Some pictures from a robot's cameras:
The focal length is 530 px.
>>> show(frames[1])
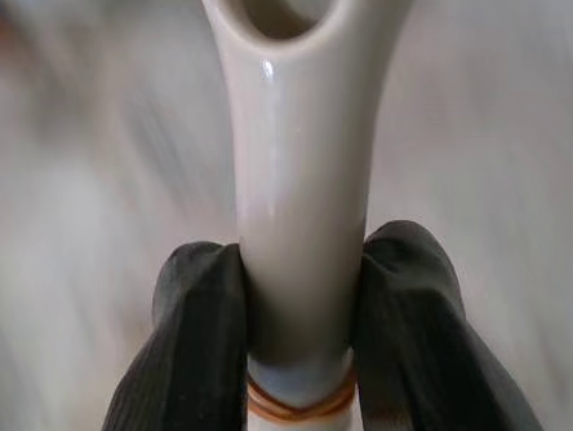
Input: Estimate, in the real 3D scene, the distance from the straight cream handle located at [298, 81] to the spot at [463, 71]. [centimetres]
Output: Approx. 88.6 cm
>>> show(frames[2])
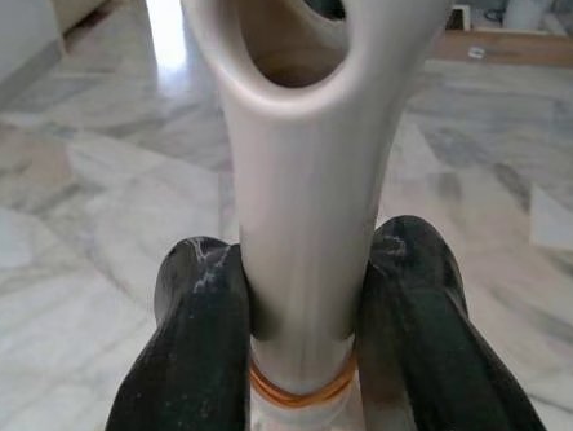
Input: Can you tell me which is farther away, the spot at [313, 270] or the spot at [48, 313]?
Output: The spot at [48, 313]
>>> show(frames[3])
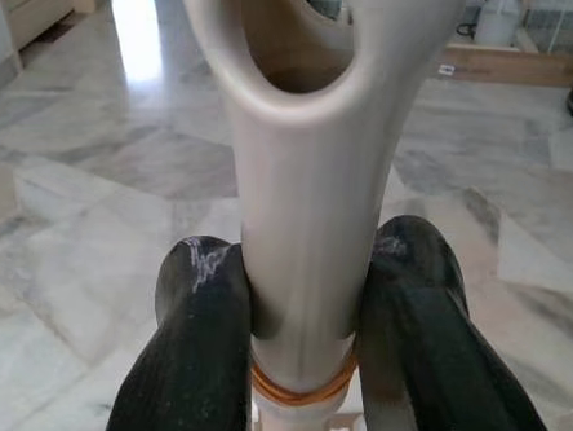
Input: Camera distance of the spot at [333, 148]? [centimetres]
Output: Approx. 6.6 cm
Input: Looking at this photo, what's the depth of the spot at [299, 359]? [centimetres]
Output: Approx. 9.8 cm
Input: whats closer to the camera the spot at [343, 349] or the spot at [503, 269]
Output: The spot at [343, 349]
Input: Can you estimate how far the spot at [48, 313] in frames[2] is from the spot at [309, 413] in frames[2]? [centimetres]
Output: Approx. 106.9 cm
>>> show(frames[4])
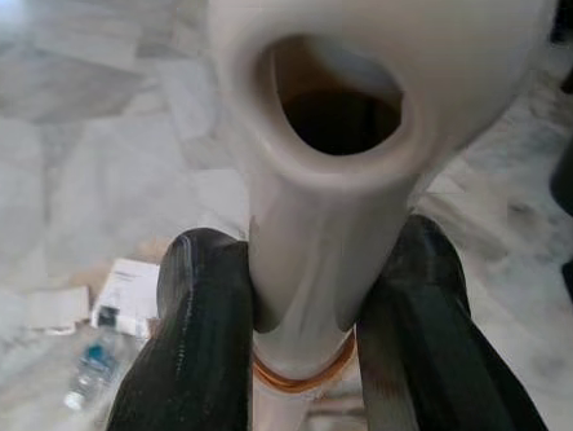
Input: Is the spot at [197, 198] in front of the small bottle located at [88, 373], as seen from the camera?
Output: No
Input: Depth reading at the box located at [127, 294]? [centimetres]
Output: Approx. 89.0 cm
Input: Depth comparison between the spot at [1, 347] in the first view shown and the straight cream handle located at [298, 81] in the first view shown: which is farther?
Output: The spot at [1, 347] in the first view shown
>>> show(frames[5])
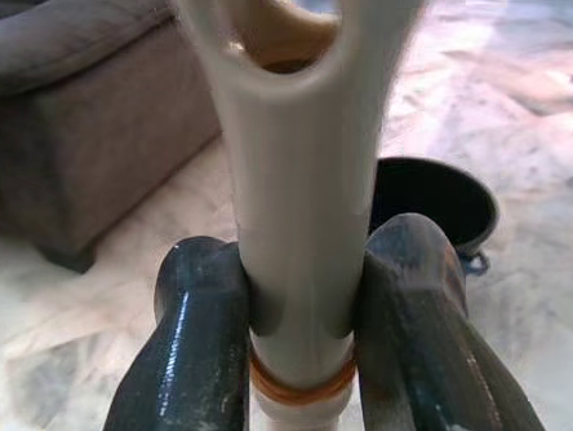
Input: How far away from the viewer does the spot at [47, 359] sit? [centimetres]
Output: Approx. 100.5 cm
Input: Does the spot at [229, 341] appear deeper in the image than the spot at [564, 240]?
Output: No
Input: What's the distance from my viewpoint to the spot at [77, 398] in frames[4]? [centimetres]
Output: Approx. 77.1 cm
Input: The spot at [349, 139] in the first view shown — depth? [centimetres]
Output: Approx. 7.4 cm
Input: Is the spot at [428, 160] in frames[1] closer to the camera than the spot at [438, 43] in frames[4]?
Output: No
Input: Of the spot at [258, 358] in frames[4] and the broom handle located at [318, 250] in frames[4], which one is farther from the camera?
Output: The spot at [258, 358] in frames[4]
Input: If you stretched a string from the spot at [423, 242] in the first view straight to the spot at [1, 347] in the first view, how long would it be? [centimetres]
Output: Approx. 111.3 cm
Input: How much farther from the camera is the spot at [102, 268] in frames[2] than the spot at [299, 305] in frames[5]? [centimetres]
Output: 106.6 cm
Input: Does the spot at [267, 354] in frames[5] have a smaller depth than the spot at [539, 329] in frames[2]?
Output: Yes
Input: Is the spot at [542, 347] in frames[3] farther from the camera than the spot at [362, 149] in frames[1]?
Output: Yes
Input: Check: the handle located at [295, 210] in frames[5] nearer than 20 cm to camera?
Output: Yes
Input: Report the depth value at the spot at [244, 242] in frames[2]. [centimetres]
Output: Approx. 8.2 cm
